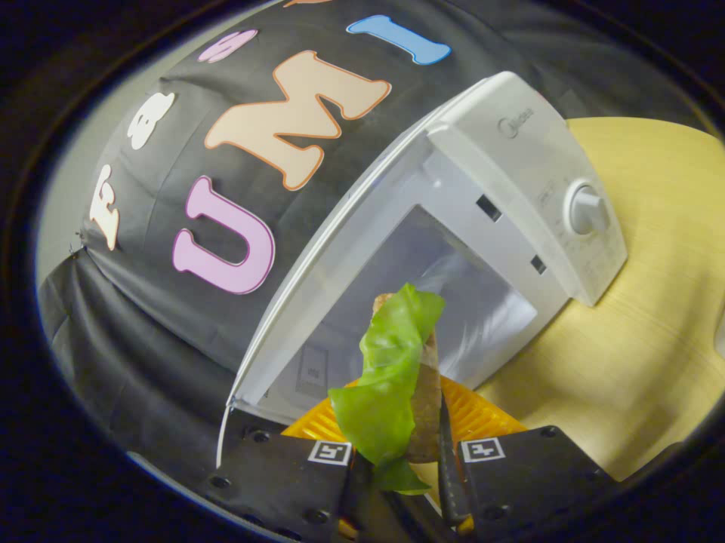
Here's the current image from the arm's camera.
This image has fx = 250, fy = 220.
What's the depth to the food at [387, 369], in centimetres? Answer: 8.8 centimetres
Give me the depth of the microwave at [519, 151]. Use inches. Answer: 4.2 inches
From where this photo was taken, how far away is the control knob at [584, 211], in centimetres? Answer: 12.1 centimetres
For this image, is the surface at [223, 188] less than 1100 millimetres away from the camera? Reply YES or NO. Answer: YES
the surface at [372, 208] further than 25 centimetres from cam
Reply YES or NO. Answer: NO
